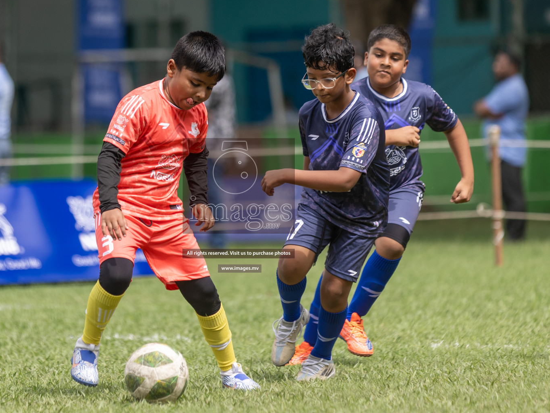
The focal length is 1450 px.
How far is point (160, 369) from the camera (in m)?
7.004
